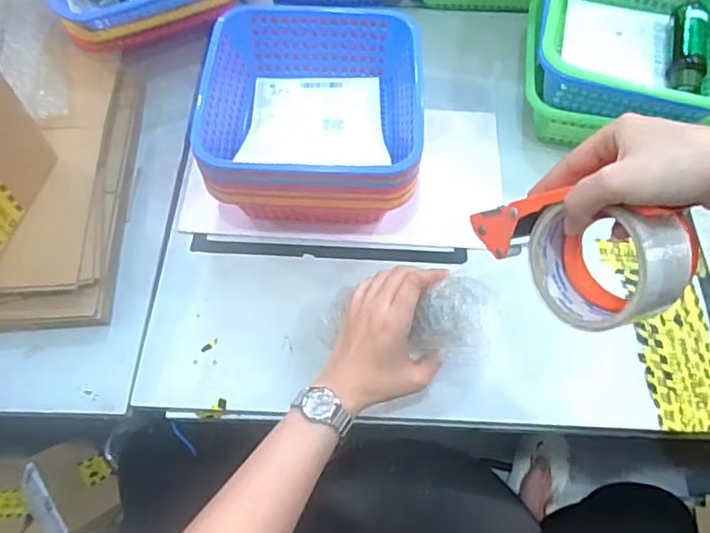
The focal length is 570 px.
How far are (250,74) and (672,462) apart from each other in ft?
3.903

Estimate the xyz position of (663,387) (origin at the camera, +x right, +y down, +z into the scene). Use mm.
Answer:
(309, 120, 577)

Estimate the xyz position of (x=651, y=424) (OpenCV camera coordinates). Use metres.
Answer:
(0.287, 0.153, 0.560)

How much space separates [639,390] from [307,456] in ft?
1.152

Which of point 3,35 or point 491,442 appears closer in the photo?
point 3,35

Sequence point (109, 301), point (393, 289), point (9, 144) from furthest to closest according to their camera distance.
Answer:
point (109, 301)
point (9, 144)
point (393, 289)

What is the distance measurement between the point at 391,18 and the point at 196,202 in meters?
0.309

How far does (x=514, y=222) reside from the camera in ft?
1.317

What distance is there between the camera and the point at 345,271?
2.055 feet

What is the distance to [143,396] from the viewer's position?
1.864 feet

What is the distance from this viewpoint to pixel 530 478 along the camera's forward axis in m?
1.162

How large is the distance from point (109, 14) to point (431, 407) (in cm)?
56.0

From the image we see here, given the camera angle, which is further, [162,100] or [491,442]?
[491,442]

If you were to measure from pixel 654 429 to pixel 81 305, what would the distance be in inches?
22.65

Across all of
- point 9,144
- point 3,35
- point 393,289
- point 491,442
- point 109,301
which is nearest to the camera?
point 393,289

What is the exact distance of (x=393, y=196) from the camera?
0.568 metres

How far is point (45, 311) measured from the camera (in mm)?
566

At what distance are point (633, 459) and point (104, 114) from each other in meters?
1.238

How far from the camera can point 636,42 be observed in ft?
2.284

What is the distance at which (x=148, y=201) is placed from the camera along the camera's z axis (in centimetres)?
67.0

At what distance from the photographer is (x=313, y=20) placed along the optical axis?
2.079 feet

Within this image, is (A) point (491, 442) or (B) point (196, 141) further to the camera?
(A) point (491, 442)

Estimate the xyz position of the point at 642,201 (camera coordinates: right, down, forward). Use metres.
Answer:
(0.161, -0.037, 0.316)
